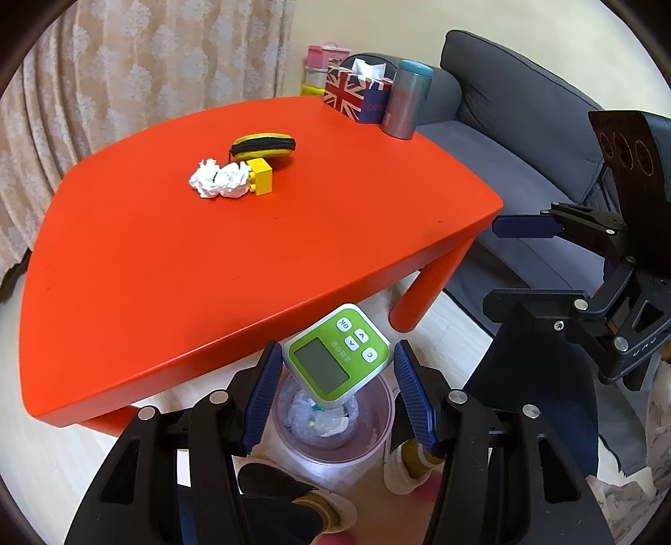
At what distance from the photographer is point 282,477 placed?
0.422 meters

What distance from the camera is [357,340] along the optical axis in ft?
0.411

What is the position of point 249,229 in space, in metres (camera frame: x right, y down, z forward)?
(-0.087, -0.054, 0.236)

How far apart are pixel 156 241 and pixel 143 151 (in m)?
0.261

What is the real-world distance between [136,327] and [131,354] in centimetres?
2.4

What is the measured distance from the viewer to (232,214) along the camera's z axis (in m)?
0.245

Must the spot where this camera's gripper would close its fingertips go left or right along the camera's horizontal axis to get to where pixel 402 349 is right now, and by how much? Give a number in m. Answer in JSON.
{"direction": "right", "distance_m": 0.029}

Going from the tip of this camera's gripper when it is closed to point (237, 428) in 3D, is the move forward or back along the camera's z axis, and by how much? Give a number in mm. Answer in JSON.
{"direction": "back", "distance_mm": 64}

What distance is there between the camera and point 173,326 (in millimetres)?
169

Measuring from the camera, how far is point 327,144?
364 mm

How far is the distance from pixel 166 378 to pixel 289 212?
0.644 ft

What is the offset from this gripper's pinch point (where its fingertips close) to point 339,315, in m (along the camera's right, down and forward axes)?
(0.000, -0.019, 0.000)

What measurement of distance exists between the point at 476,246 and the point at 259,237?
0.632 m

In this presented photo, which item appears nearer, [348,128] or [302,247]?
[302,247]

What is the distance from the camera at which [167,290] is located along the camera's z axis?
18.4 cm

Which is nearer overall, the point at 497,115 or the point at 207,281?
the point at 207,281

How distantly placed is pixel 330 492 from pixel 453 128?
1.137m

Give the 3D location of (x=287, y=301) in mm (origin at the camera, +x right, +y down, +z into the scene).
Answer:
(-40, 13, 199)

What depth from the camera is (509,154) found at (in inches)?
28.45

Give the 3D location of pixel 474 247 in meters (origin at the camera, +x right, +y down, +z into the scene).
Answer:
(0.389, -0.106, 0.660)

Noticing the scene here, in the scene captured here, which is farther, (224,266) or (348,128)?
(348,128)

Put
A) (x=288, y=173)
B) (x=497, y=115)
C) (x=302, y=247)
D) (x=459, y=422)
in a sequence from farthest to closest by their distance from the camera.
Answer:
(x=497, y=115)
(x=288, y=173)
(x=302, y=247)
(x=459, y=422)

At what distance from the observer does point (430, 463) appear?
0.397m

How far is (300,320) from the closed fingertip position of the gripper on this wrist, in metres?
0.089

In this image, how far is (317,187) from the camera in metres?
0.291

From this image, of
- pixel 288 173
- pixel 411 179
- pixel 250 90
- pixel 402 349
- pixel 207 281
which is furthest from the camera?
pixel 250 90

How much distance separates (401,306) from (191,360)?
58.8 cm
